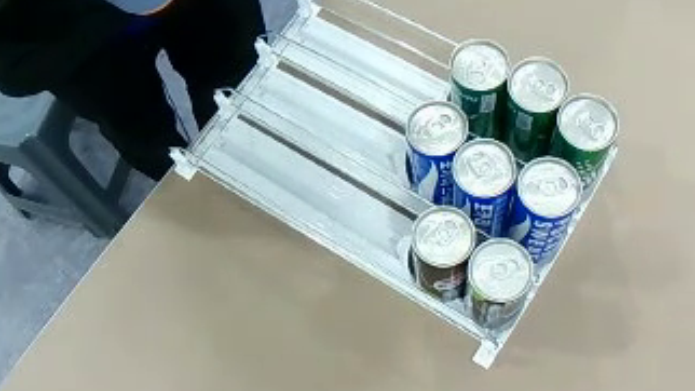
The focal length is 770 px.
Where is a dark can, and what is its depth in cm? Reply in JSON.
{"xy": [443, 232], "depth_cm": 61.3}
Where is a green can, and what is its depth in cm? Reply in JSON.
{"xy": [588, 119], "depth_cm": 60.1}
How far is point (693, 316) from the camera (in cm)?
66.5
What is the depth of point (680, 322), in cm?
66.6
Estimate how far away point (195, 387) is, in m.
0.738
